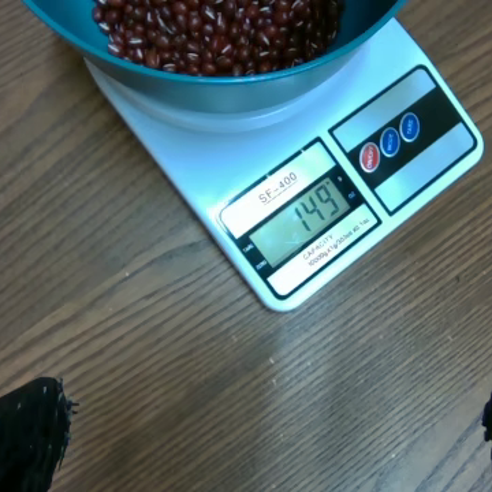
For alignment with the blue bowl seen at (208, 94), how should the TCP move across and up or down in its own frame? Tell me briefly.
Go 2.7 cm left and 5.1 cm up.
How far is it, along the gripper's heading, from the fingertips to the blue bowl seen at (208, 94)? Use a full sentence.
Counting only the direction the gripper points, the blue bowl seen at (208, 94) is ahead of the jaw tips by 9.6 cm.
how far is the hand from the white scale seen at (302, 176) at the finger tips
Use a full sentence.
The separation between the fingertips and the white scale seen at (302, 176) measures 15.0 cm.
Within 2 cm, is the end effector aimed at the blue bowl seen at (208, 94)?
No.
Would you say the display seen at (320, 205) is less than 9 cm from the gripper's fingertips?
No.
